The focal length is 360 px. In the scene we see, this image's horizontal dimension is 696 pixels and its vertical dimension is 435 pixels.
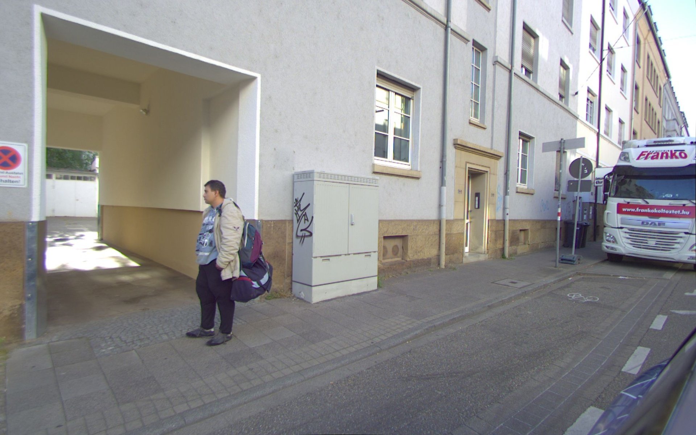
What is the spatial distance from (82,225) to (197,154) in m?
15.3

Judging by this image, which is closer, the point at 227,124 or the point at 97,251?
the point at 227,124

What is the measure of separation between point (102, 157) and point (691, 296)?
16175 mm

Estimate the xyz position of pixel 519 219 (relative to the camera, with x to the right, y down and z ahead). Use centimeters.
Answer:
(561, 20, 1147)

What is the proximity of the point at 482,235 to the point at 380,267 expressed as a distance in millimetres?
4516

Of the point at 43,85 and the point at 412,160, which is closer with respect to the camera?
the point at 43,85

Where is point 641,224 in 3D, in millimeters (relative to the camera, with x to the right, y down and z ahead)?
(8505, 298, 10282)

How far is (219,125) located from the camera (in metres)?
5.98

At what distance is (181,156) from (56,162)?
38.2 metres

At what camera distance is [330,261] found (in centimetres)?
531

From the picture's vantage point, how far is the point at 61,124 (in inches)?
460

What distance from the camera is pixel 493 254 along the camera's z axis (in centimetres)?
1024

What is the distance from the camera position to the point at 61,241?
11.5 m

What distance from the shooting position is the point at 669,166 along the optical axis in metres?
9.99

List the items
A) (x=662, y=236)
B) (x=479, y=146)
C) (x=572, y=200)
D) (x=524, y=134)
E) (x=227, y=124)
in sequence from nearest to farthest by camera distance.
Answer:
1. (x=227, y=124)
2. (x=479, y=146)
3. (x=662, y=236)
4. (x=524, y=134)
5. (x=572, y=200)

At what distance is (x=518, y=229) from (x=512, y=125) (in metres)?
3.11

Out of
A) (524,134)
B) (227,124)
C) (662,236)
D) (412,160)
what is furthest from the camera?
(524,134)

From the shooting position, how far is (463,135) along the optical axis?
8.94 meters

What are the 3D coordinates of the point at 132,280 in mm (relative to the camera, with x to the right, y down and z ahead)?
(-3596, 1100, 6144)

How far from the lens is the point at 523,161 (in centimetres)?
1266

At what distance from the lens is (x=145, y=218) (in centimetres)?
893

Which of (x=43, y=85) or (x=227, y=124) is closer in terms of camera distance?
(x=43, y=85)

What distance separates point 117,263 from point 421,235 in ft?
21.3
